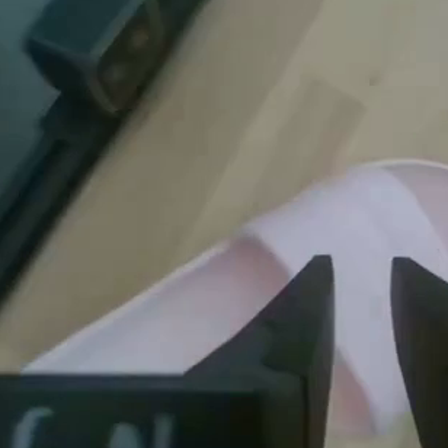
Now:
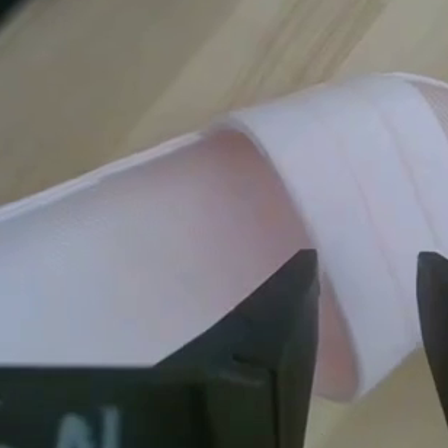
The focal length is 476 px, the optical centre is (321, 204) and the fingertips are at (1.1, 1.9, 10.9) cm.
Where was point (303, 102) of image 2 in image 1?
[299, 205]
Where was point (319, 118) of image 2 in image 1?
[312, 216]
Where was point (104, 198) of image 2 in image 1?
[167, 302]
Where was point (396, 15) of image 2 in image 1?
[375, 112]
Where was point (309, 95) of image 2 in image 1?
[303, 197]
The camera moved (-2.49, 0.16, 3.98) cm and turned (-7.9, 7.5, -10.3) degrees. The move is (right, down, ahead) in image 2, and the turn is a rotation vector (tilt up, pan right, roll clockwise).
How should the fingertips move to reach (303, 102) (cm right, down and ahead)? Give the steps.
Match in image 1: (299, 205)
Lens distortion: small
Corrected for the turn = (299, 205) rotated by (7.9, -7.5, 10.3) degrees = (242, 129)
Parallax in x = 242 − 303 = -61 px
Pixels from centre = 242 − 321 = -79 px
Depth = (focal length × move right − pixels from centre × move ahead) ÷ parallax = (476 × (-2.49) − (-79) × 3.98) ÷ (-61) = (-1185.24 − (-314.42)) ÷ (-61) = -870.82 ÷ (-61) = 14.3 cm
Right of the camera = (x − centre x) × depth ÷ focal length = (303 − 321) × 14.3 ÷ 476 = -0.5 cm
Down from the camera = (y − centre y) × depth ÷ focal length = (102 − 204) × 14.3 ÷ 476 = -3.1 cm
Offset = (right, down, depth) − fingertips = (-0.5, -3.1, 14.3) − (1.1, 1.9, 10.9) = (-1.6, -5.0, 3.4) cm
Is that point where the fingertips would close? no
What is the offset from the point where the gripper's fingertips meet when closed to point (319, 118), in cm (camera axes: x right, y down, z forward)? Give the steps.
Match in image 1: (312, 216)
Lens distortion: small
Corrected for the turn = (312, 216) rotated by (7.9, -7.5, 10.3) degrees = (253, 143)
Parallax in x = 253 − 319 = -66 px
Pixels from centre = 253 − 321 = -68 px
Depth = (focal length × move right − pixels from centre × move ahead) ÷ parallax = (476 × (-2.49) − (-68) × 3.98) ÷ (-66) = (-1185.24 − (-270.64)) ÷ (-66) = -914.6 ÷ (-66) = 13.9 cm
Right of the camera = (x − centre x) × depth ÷ focal length = (319 − 321) × 13.9 ÷ 476 = -0.1 cm
Down from the camera = (y − centre y) × depth ÷ focal length = (118 − 204) × 13.9 ÷ 476 = -2.5 cm
Offset = (right, down, depth) − fingertips = (-0.1, -2.5, 13.9) − (1.1, 1.9, 10.9) = (-1.2, -4.4, 3.0) cm
Is that point where the fingertips would close? no
